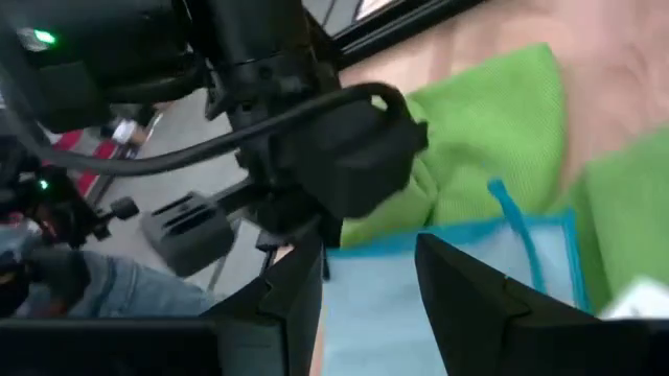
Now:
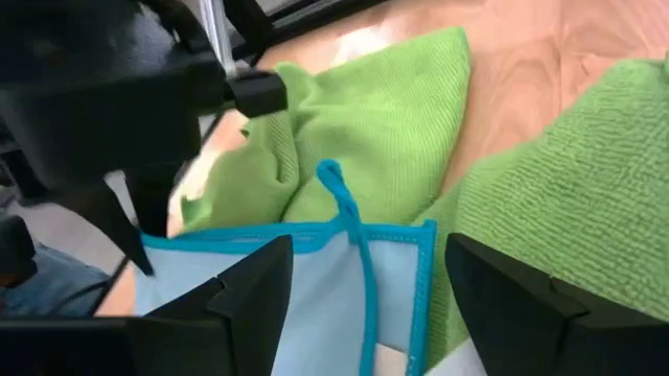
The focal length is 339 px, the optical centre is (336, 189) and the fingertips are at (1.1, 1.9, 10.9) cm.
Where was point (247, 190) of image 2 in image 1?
[404, 204]
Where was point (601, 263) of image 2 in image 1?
out of view
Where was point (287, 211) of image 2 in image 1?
[434, 214]
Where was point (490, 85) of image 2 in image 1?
[583, 90]
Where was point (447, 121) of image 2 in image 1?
[554, 126]
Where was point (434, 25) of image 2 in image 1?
[508, 38]
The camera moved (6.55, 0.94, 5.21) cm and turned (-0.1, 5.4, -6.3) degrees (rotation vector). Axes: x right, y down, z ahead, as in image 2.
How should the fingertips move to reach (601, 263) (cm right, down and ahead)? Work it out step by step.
In image 1: out of view, so can't triangulate
Depth by eye ≈ 9.2 cm
Right of the camera = (x - centre x) × depth / focal length = (601 - 336) × 9.2 / 339 = 7.2 cm
Down from the camera = (y - centre y) × depth / focal length = (263 - 189) × 9.2 / 339 = 2.0 cm
Offset = (right, down, depth) - fingertips = (7.2, 2.0, 9.2) - (1.1, 1.9, 10.9) = (6.1, 0.1, -1.7) cm
Would the fingertips close on that exact spot? no
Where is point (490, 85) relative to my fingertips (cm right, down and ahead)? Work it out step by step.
In image 1: (583, 90)
Lens distortion: small
Corrected for the turn = (583, 90) rotated by (0.1, -5.4, 6.3) degrees = (546, 120)
Parallax in x = 546 - 490 = 56 px
Pixels from centre = 546 - 336 = 210 px
Depth = (focal length × move right - pixels from centre × move ahead) / parallax = (339 × 6.55 - 210 × 5.21) / 56 = (2220.45 - 1094.1) / 56 = 1126.35 / 56 = 20.1 cm
Right of the camera ≈ 9.3 cm
Down from the camera ≈ -6.3 cm
Offset = (right, down, depth) - fingertips = (9.3, -6.3, 20.1) - (1.1, 1.9, 10.9) = (8.2, -8.2, 9.2) cm
Would the fingertips close on that exact spot? no
